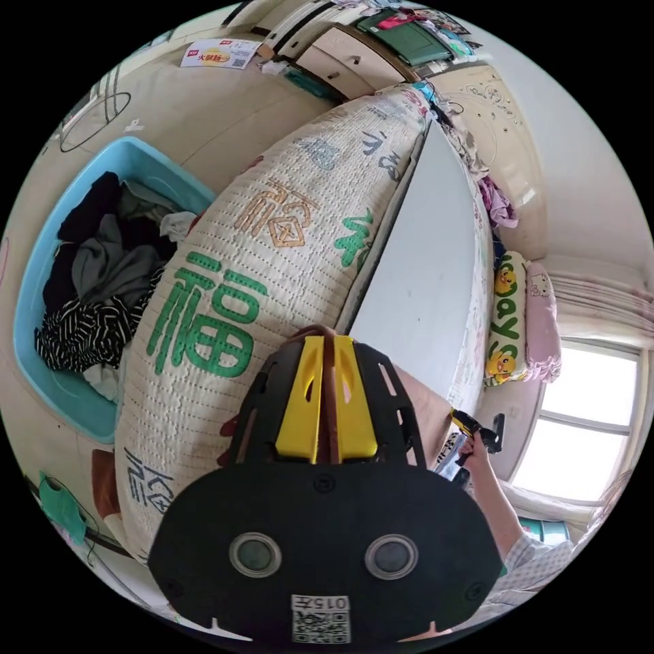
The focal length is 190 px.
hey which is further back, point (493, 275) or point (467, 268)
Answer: point (493, 275)
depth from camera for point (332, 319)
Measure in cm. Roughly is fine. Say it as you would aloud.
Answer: twenty centimetres
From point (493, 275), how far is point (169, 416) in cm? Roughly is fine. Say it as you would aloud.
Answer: one hundred sixty-three centimetres
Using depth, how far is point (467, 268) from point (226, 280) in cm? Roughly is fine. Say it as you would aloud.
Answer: sixty-four centimetres
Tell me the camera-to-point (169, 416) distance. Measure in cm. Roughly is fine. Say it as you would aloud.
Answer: eleven centimetres
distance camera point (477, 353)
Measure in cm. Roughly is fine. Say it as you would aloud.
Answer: seventy-two centimetres
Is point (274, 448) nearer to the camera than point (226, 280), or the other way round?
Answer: point (274, 448)
